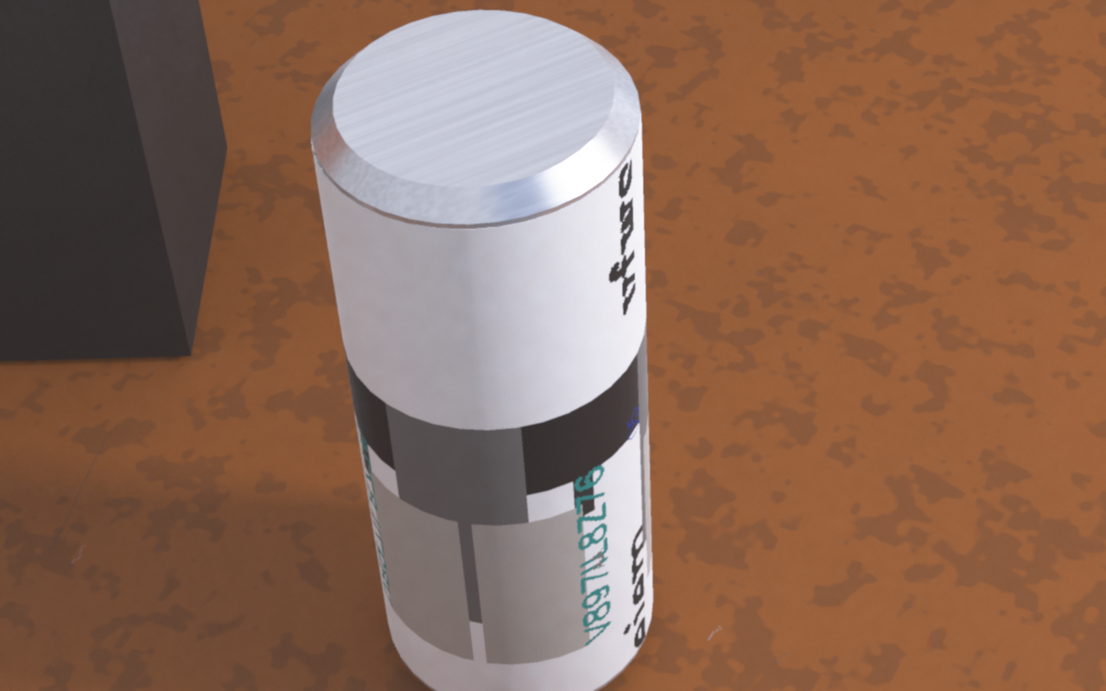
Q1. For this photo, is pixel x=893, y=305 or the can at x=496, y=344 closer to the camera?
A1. It's the can at x=496, y=344.

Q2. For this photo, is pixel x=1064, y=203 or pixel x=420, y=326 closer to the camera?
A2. It's pixel x=420, y=326.

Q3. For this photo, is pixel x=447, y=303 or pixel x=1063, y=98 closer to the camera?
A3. It's pixel x=447, y=303.

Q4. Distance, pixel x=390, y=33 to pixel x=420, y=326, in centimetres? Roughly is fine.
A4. About 5 centimetres.

